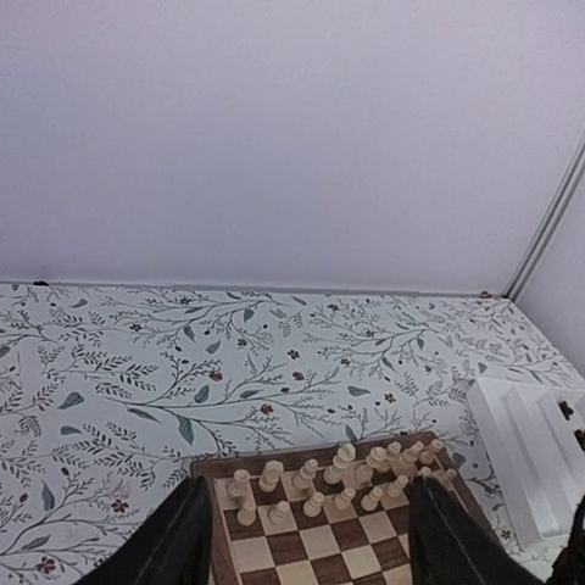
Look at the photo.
[INFO] required vertical fingertip shift to the board at (354, 545), wrist frame (meters): 0.261 down
[INFO] remaining end effector advance to the board at (354, 545) (meters): 0.130
[INFO] offset from gripper axis to the small pawn at (313, 505) (meters): 0.003 right and 0.233 down
[INFO] gripper lateral delta to the board at (354, 545) (meters): 0.040 right
[INFO] fingers to the small pawn at (313, 505) forward along the gripper's pointing direction (meters): 0.158
